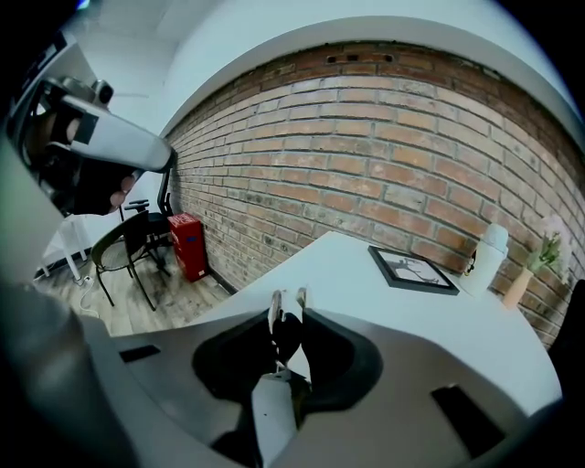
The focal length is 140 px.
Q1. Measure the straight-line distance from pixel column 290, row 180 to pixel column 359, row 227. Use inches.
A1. approx. 11.5 in

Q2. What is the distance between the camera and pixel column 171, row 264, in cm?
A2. approx. 115.9 cm

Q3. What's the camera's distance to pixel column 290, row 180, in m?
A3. approx. 0.484 m

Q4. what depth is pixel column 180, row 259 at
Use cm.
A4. approx. 99.8 cm

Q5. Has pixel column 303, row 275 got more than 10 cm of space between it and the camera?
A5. yes

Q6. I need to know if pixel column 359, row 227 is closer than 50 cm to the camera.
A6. yes

